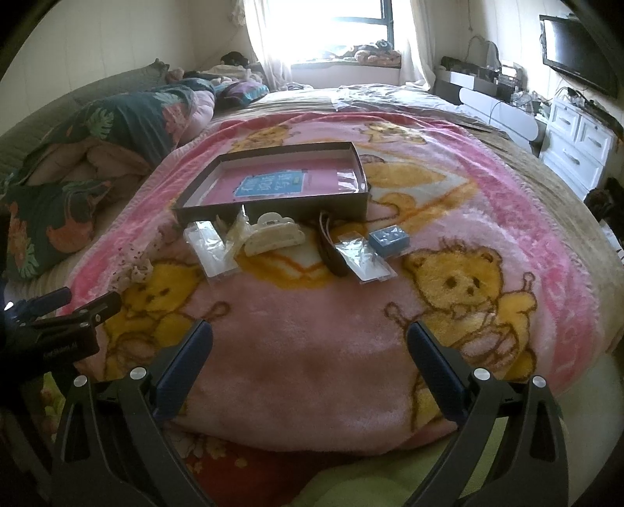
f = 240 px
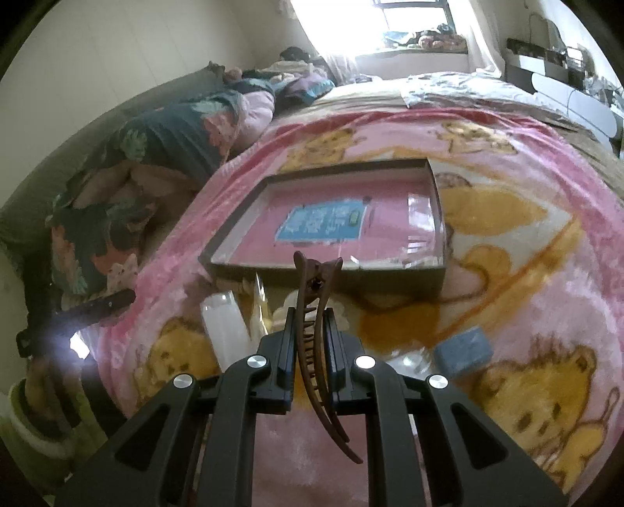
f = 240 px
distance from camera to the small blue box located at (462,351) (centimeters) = 13.9
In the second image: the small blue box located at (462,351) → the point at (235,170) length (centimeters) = 64.6
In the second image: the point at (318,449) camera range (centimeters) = 13.9
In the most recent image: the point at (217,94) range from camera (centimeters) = 65.2
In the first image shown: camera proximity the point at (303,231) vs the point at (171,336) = point at (171,336)
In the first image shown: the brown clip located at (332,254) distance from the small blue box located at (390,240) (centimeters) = 6.8
